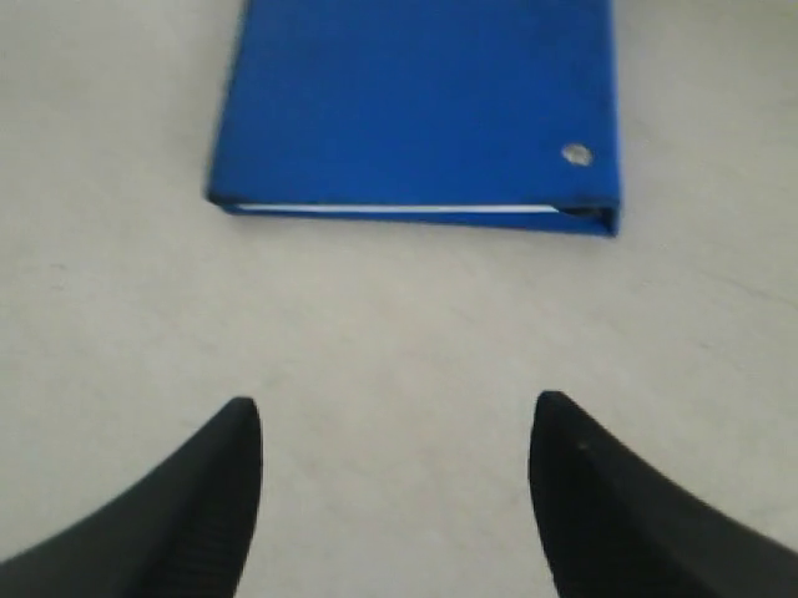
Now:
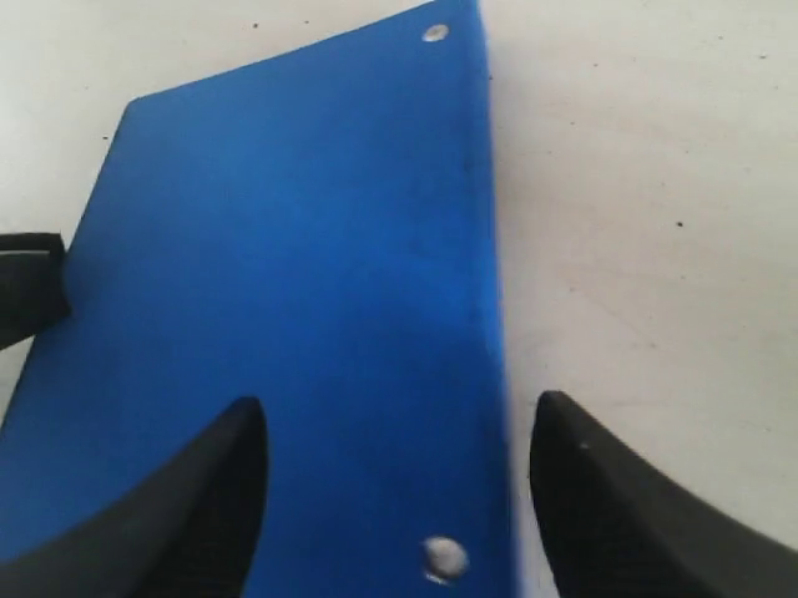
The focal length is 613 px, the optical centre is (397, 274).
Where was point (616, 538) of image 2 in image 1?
on the gripper
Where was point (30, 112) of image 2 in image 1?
out of view
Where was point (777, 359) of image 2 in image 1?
out of view
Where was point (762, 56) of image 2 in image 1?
out of view
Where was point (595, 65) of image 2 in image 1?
out of view
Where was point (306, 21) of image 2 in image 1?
out of view
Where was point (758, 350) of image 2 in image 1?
out of view
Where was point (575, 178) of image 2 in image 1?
out of view
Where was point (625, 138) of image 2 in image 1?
out of view
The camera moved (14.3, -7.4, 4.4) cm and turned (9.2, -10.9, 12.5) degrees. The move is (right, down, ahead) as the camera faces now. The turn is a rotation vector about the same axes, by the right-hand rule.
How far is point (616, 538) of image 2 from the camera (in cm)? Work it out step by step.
Same point in image 1: it moves with the camera, so can't triangulate
Estimated depth ~ 8.1 cm
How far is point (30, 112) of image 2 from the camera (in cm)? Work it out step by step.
Same point in image 1: out of view, so can't triangulate
Estimated depth ~ 38.2 cm
